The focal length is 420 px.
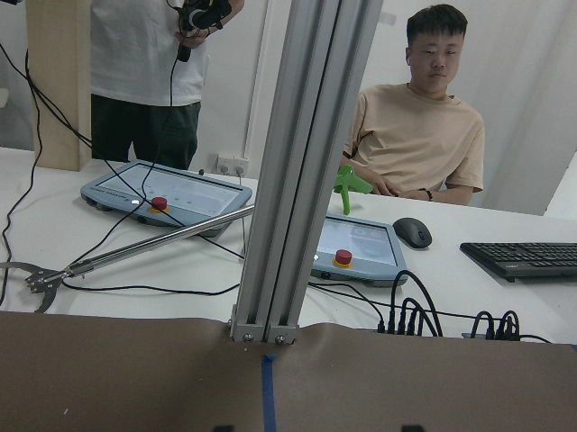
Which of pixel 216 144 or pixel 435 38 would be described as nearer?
pixel 435 38

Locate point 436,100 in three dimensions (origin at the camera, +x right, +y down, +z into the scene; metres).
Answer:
(0.528, -0.419, 1.492)

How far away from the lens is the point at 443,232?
1035mm

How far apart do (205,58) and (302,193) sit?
1073mm

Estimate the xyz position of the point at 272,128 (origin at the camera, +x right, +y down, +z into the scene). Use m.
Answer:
(-0.013, -0.072, 0.338)

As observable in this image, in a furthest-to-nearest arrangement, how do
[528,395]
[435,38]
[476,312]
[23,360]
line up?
[435,38] > [476,312] > [528,395] > [23,360]

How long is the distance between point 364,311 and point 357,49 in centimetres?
47.2

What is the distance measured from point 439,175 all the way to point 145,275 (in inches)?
45.24

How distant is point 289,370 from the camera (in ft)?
1.327

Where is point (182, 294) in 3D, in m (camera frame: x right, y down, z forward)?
(-0.163, 0.119, 0.643)

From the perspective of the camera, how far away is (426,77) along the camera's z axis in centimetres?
144.0

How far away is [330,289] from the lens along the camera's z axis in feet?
2.371

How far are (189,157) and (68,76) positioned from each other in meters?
0.562

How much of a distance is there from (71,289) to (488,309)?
0.700 m

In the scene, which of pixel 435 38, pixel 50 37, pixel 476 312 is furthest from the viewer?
pixel 435 38

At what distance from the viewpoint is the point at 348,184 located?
1001mm

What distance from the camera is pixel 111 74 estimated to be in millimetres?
1126

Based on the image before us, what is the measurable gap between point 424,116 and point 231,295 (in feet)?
3.627

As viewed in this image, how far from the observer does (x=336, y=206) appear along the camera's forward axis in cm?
104.3

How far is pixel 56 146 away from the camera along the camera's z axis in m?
0.918

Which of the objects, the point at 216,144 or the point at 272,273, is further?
the point at 216,144

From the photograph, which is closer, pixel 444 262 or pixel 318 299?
pixel 318 299

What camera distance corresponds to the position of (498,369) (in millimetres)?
465
